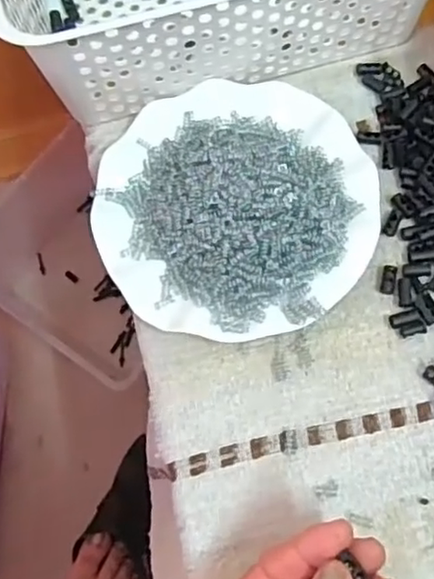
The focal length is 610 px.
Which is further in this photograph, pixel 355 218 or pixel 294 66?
pixel 294 66

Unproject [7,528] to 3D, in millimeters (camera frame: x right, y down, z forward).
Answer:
(-266, 302, 863)

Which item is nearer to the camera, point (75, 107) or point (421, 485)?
point (421, 485)

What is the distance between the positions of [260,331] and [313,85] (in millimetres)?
200

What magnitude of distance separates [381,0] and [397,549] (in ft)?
1.123

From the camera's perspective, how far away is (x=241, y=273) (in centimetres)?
37.9

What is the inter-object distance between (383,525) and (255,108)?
0.915 ft

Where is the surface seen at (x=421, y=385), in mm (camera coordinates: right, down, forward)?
(127, 59, 379)

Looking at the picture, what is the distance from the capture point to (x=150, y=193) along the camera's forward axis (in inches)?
16.09

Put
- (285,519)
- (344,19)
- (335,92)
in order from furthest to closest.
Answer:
(335,92) > (344,19) > (285,519)

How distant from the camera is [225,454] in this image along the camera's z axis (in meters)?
0.376

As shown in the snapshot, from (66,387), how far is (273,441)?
1.792 ft

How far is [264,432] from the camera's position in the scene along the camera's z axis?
0.379 m

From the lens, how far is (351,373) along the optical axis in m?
0.385

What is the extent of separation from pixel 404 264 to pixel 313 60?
16.9cm

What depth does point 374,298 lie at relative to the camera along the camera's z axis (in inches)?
15.72

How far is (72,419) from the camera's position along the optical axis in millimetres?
869

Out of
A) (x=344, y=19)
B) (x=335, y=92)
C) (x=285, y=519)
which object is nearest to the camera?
(x=285, y=519)

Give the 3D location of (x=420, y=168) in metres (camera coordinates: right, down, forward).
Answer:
(0.141, -0.083, 0.407)

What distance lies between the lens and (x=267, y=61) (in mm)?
425

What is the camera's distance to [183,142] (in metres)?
0.419

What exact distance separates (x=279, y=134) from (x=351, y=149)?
52mm
